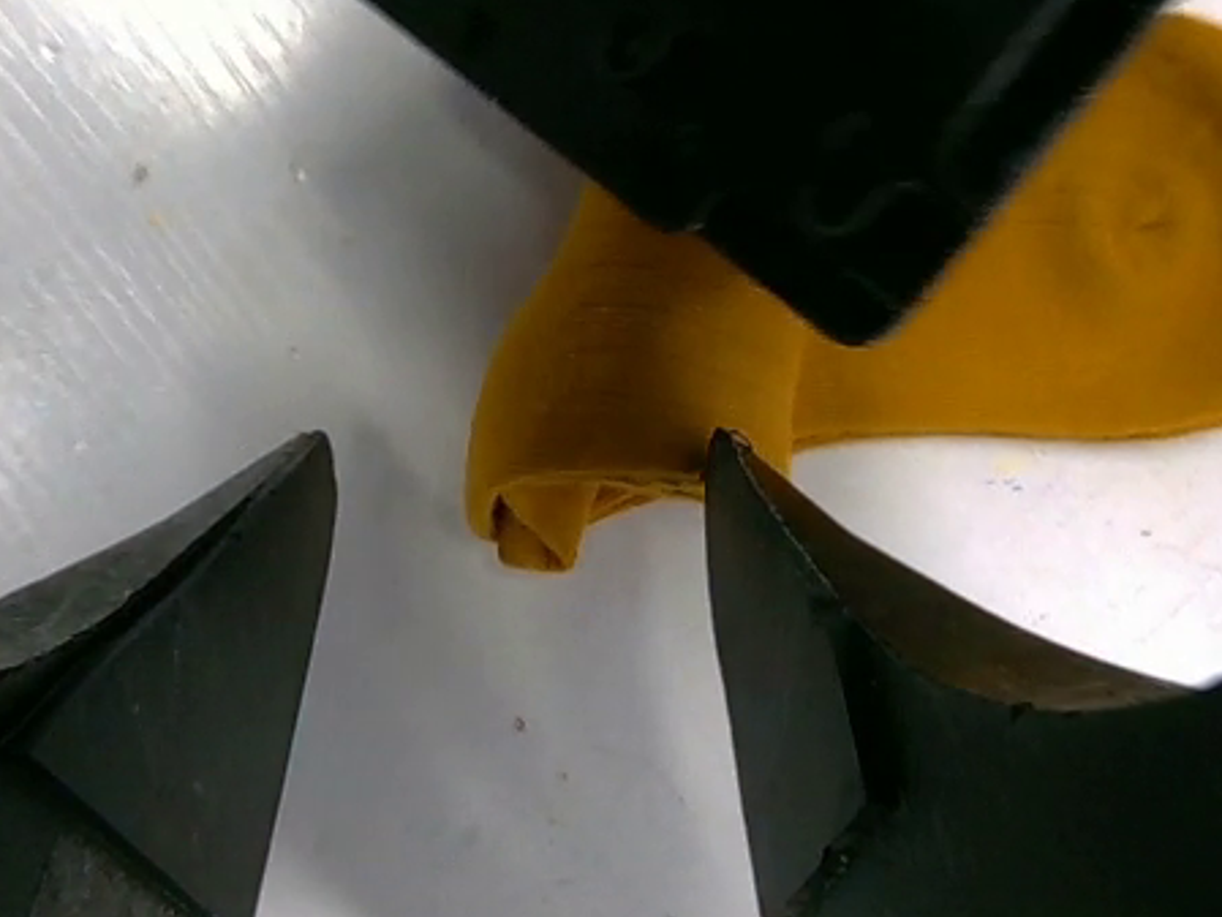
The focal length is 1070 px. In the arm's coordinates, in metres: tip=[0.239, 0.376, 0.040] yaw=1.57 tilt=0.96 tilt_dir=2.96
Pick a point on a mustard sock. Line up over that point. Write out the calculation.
Mustard sock: at (1163, 278)
Where the gripper would land: (503, 464)
Offset right in the picture ≈ 0.135 m
Offset up in the picture ≈ 0.033 m
Picture right, in the arm's axes = (cos(yaw), sin(yaw)) = (cos(1.57), sin(1.57)) = (0.001, 1.000)
Picture up, in the arm's axes = (-sin(yaw), cos(yaw)) = (-1.000, 0.001)
Move = offset right × picture right + offset up × picture up = 0.135 × (0.001, 1.000) + 0.033 × (-1.000, 0.001) = (-0.033, 0.135) m
New position = tip + move = (0.239, 0.376) + (-0.033, 0.135) = (0.206, 0.511) m
Distance to move = √((-0.033)² + 0.135²) = 0.139 m
Already lined up (within 0.02 m)? 0.139 ≥ 0.02, so no
